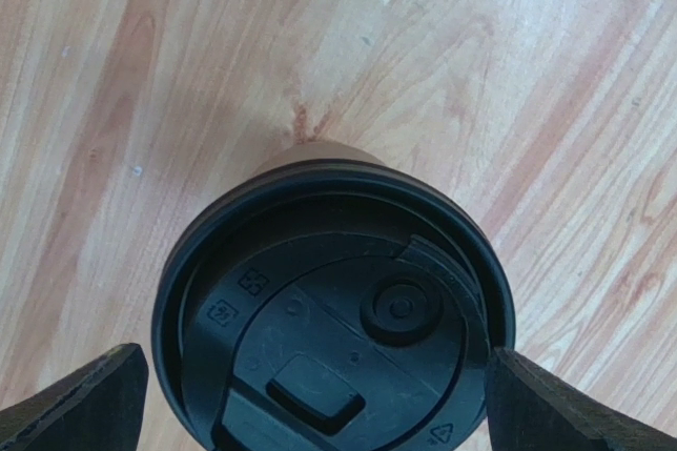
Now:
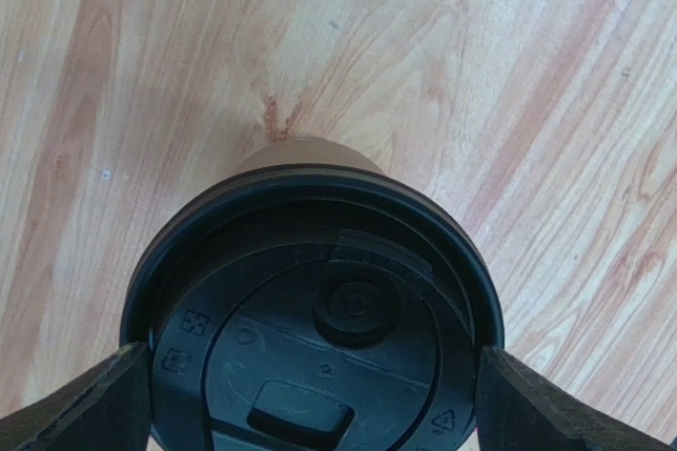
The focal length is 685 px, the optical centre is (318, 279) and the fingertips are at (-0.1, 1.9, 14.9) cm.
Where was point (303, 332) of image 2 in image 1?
[347, 318]
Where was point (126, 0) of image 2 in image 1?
[170, 5]
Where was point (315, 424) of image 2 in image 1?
[322, 407]
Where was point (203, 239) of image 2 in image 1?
[243, 224]
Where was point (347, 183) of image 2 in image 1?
[385, 181]
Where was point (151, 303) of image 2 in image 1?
[190, 278]
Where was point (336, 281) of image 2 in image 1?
[386, 282]
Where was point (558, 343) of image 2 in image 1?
[559, 356]
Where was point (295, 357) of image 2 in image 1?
[332, 339]
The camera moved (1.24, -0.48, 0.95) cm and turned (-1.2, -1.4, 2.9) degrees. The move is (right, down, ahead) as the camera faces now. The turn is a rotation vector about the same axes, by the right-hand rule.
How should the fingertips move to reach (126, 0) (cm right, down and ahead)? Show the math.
In image 1: (170, 5)
Lens distortion: small
Corrected for the turn = (170, 5) rotated by (1.2, 1.4, -2.9) degrees = (172, -3)
Shift in x = 172 − 126 = 46 px
Pixels from centre = 172 − 318 = -146 px
Depth = (focal length × move right − pixels from centre × move ahead) / shift = (685 × 1.24 − (-146) × 0.95) / 46 = (849.4 − (-138.7)) / 46 = 988.1 / 46 = 21.5 cm
Right of the camera = (x − centre x) × depth / focal length = (126 − 318) × 21.5 / 685 = -6.0 cm
Down from the camera = (y − centre y) × depth / focal length = (0 − 279) × 21.5 / 685 = -8.8 cm
Offset = (right, down, depth) − fingertips = (-6.0, -8.8, 21.5) − (-0.1, 1.9, 14.9) = (-5.9, -10.7, 6.6) cm
Is that point where the fingertips would close? no
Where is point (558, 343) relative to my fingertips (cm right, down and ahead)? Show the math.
In image 1: (559, 356)
Lens distortion: small
Corrected for the turn = (559, 356) rotated by (1.2, 1.4, -2.9) degrees = (581, 329)
Shift in x = 581 − 558 = 23 px
Pixels from centre = 581 − 318 = 263 px
Depth = (focal length × move right − pixels from centre × move ahead) / shift = (685 × 1.24 − 263 × 0.95) / 23 = (849.4 − 249.85) / 23 = 599.55 / 23 = 26.1 cm
Right of the camera = (x − centre x) × depth / focal length = (558 − 318) × 26.1 / 685 = 9.1 cm
Down from the camera = (y − centre y) × depth / focal length = (343 − 279) × 26.1 / 685 = 2.4 cm
Offset = (right, down, depth) − fingertips = (9.1, 2.4, 26.1) − (-0.1, 1.9, 14.9) = (9.2, 0.5, 11.2) cm
Is that point where the fingertips would close? no
